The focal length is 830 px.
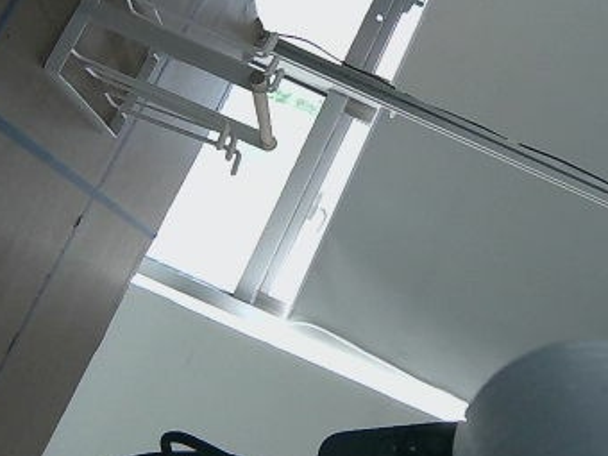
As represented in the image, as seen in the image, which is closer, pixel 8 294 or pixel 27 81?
pixel 27 81

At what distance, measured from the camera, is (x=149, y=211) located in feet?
4.285

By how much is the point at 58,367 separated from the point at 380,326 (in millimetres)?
1488

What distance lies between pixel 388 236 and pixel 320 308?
30.7 centimetres

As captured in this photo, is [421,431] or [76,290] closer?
[421,431]

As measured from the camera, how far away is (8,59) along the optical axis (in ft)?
2.221

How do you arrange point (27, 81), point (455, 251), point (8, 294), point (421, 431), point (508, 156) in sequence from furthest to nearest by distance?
point (455, 251), point (508, 156), point (8, 294), point (27, 81), point (421, 431)

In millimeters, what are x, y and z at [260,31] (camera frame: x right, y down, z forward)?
(-76, -342, 1448)

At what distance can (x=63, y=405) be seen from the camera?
53.27 inches

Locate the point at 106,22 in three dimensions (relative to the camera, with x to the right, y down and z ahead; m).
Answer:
(-0.173, -0.182, 0.750)

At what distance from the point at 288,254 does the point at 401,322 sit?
469mm

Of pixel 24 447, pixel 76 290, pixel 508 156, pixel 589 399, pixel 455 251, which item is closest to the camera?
pixel 589 399

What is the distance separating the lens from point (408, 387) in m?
2.547

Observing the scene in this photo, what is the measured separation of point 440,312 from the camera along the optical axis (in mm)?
2589

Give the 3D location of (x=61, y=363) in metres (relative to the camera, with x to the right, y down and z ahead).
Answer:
(-0.336, 0.189, 1.234)

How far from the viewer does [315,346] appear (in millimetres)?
2587

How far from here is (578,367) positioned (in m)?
0.292

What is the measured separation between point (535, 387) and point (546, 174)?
118.5cm

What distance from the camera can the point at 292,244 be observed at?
283.0cm

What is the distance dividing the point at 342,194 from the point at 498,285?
0.572m

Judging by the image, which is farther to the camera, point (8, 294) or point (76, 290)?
point (76, 290)

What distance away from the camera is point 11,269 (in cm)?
89.1

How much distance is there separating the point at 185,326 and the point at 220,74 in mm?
1896
